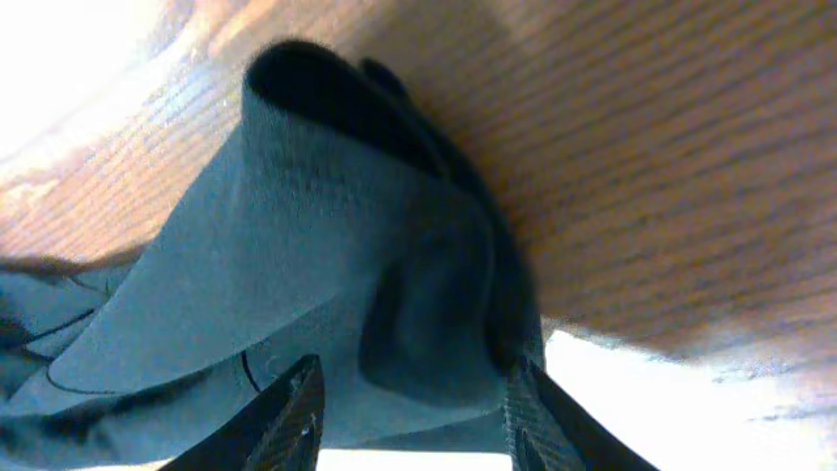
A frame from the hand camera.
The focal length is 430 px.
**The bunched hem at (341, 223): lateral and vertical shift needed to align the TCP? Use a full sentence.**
For the TCP to aim directly at the bunched hem at (341, 223), the required in-plane correction is 0.013 m left and 0.040 m up.

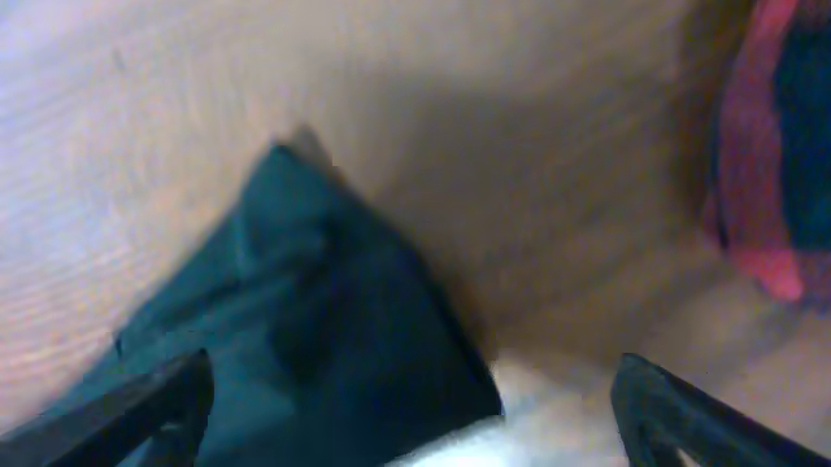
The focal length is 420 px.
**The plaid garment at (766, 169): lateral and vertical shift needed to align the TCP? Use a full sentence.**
For the TCP to aim directly at the plaid garment at (766, 169), the required in-plane correction is 0.081 m right and 0.044 m up.

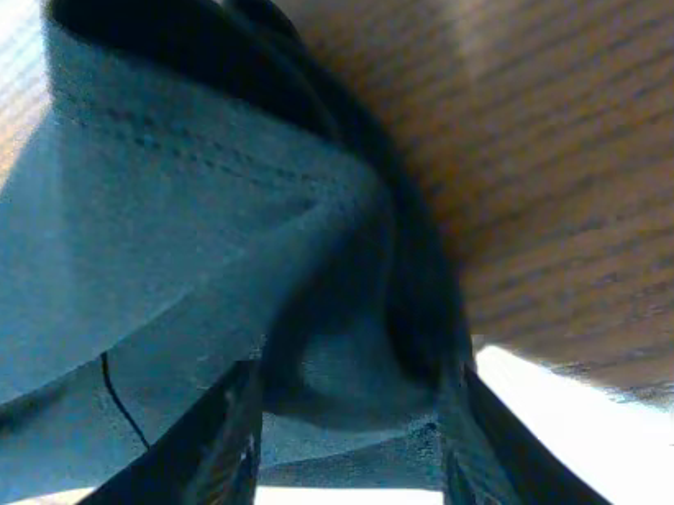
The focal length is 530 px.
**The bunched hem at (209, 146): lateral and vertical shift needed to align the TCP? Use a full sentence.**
For the TCP to aim directly at the bunched hem at (209, 146), the required in-plane correction is 0.020 m left and 0.047 m up.

